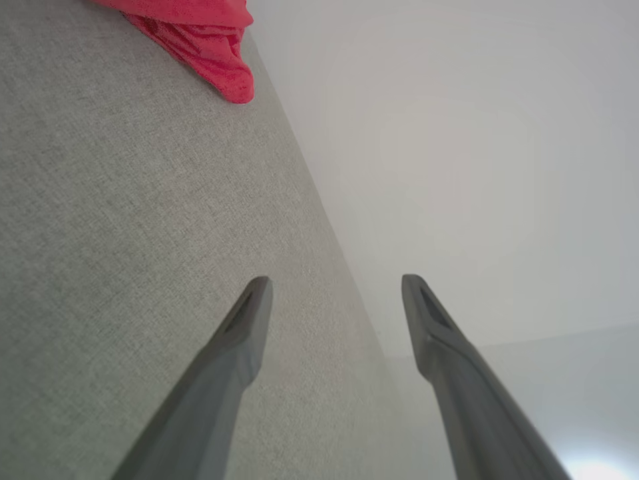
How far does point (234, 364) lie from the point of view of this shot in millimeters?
74 mm
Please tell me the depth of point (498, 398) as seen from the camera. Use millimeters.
60 mm
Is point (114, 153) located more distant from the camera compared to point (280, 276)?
no
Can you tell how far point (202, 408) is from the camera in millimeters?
64 mm
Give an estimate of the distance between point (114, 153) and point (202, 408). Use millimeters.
145 mm
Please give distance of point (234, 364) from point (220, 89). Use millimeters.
220 mm
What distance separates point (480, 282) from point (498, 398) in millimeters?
660 mm
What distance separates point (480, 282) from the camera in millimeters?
647 mm
